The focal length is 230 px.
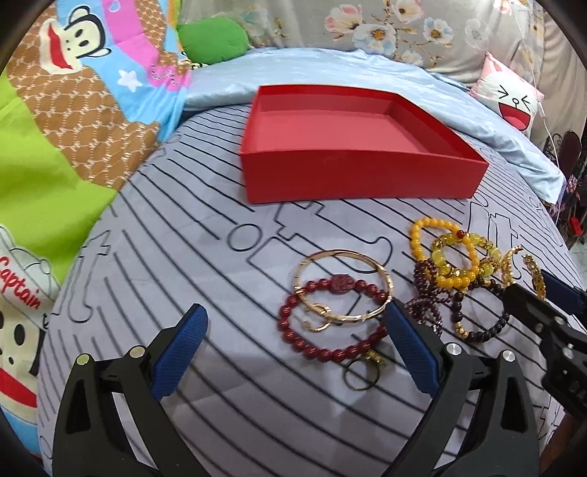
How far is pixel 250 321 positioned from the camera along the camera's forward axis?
12.5cm

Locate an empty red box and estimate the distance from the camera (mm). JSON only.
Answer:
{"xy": [352, 172], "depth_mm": 166}

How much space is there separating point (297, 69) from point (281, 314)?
1.862 feet

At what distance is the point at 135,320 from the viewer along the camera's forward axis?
0.387 feet

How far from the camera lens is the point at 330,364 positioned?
0.109 m

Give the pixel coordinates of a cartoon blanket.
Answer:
(73, 109)

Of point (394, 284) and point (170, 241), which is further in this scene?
point (170, 241)

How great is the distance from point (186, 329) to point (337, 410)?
0.286 feet

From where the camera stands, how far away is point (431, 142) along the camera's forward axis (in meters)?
0.249

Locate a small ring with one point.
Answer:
[361,374]

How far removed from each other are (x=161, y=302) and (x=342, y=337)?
0.117 meters

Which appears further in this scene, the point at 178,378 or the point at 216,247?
the point at 216,247

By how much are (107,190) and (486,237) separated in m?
0.438

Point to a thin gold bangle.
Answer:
(359, 318)

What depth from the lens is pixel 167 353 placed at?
0.229ft

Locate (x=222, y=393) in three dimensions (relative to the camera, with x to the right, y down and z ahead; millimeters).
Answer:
(-39, 84, 97)

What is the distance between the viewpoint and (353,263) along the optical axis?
150 millimetres

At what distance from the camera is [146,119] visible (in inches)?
11.29

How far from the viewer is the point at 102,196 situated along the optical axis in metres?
0.206

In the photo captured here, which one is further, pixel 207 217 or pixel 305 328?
pixel 207 217

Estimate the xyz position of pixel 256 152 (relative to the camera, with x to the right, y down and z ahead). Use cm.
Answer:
(-2.5, -6.0, 14.7)

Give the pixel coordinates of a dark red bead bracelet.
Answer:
[330, 323]
